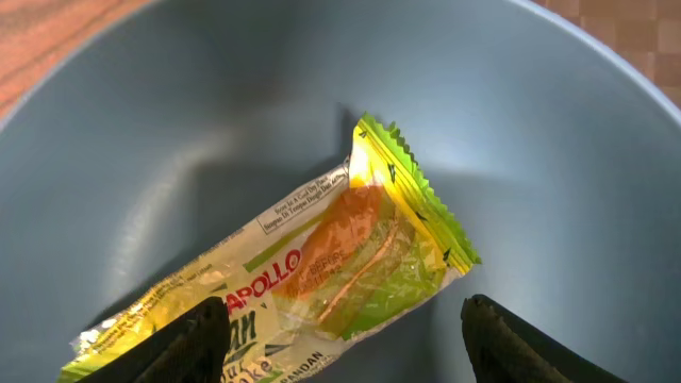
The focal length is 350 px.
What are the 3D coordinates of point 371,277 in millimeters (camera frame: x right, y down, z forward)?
(8, 25, 101)

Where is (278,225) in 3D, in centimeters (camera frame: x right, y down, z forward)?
(-2.0, 1.0, 10.9)

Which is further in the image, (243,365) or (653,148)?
(243,365)

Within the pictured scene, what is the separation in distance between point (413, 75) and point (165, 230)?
0.108m

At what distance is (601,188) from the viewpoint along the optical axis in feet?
0.280

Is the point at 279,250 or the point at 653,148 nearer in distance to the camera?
the point at 653,148

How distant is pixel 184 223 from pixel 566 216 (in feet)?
0.430

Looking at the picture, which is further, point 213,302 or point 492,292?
point 492,292

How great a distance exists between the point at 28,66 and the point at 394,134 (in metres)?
0.184

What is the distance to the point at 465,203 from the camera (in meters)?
0.117

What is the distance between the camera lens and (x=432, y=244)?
98 mm

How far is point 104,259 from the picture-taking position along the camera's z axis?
12.4 cm

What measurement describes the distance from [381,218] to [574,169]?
53 millimetres

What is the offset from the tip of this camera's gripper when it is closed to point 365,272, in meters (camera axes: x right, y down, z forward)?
(0.007, -0.010, 0.006)

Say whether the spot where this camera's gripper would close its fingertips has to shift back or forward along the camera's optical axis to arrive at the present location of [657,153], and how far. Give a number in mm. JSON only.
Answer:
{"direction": "back", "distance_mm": 22}

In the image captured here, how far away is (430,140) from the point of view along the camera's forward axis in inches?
4.61

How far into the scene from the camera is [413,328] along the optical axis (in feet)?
0.388

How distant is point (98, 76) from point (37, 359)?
0.091m

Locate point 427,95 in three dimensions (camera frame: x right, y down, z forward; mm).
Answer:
(26, -31, 109)

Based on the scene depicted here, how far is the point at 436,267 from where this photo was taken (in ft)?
0.321

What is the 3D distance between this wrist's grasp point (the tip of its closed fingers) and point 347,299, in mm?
7

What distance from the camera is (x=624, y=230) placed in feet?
0.272

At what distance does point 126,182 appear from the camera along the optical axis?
0.127 metres

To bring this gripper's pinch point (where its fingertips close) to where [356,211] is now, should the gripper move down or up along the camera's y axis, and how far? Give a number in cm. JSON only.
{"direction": "up", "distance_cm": 2.8}

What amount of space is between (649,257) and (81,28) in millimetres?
236
